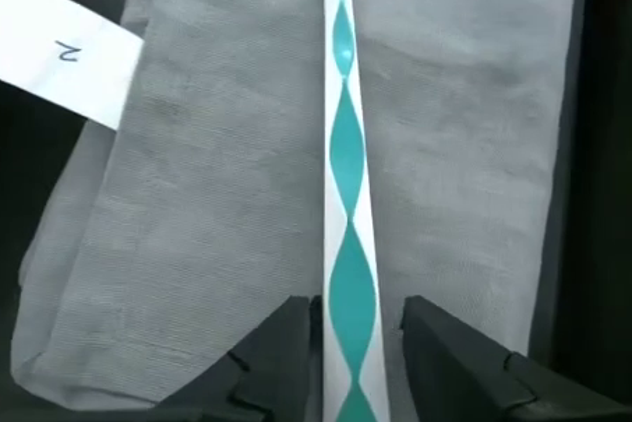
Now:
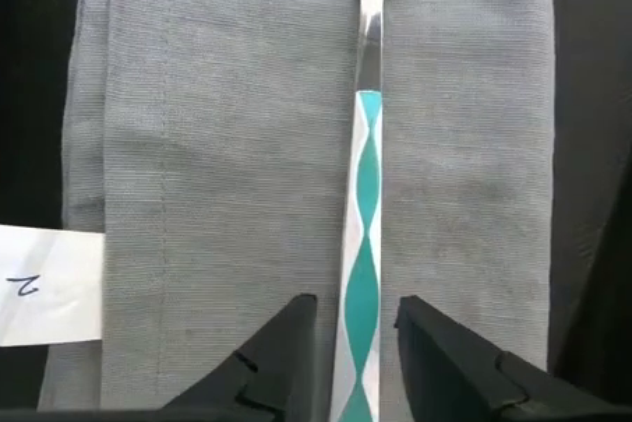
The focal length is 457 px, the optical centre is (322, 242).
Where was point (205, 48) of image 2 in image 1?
out of view
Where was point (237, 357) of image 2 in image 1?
on the gripper
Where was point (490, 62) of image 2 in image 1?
out of view
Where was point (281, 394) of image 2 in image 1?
on the gripper
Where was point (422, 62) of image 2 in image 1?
out of view
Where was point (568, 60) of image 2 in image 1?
out of view
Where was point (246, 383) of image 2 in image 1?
on the gripper
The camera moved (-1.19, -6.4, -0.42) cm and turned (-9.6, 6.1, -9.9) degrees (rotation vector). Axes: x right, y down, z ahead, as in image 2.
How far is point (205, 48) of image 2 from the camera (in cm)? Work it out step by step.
Same point in image 1: out of view, so can't triangulate
Depth by eye ≈ 11.2 cm
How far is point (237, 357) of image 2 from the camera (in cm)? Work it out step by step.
Same point in image 1: it moves with the camera, so can't triangulate
Depth by eye ≈ 7.5 cm
